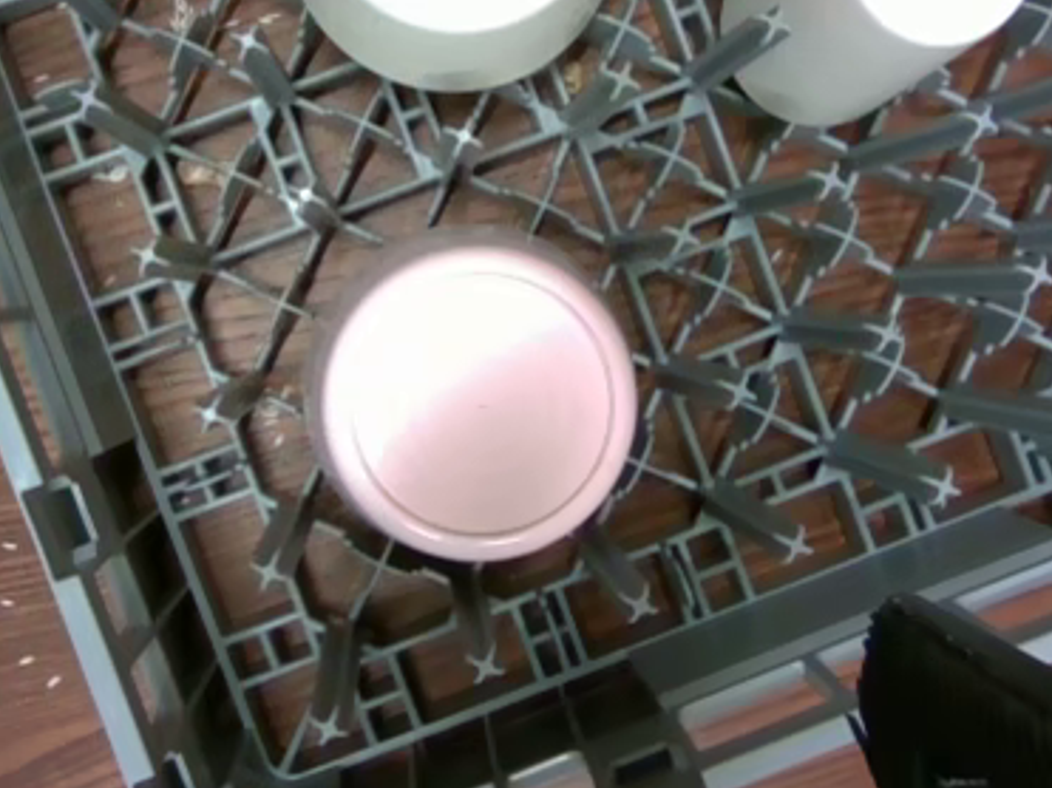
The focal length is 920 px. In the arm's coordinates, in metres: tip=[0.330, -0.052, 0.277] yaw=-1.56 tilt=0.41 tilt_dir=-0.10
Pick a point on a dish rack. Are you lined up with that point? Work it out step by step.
Dish rack: pixel (46, 466)
Spot straight below the gripper: (394, 405)
Gap right in the image ≈ -0.106 m
Gap up in the image ≈ -0.019 m
Image right, in the arm's axes = (cos(yaw), sin(yaw)) = (cos(-1.56), sin(-1.56)) = (0.011, -1.000)
Image up, in the arm's axes = (-sin(yaw), cos(yaw)) = (1.000, 0.011)
Move = gap right * image right + gap up * image up = -0.106 * (0.011, -1.000) + (-0.019) * (1.000, 0.011) = (-0.020, 0.106) m
Target = tip + move = (0.330, -0.052) + (-0.020, 0.106) = (0.310, 0.054) m
Length of the move = sqrt((-0.020)^2 + 0.106^2) = 0.108 m
Lined up (within 0.02 m)? 0.108 >= 0.02, so no
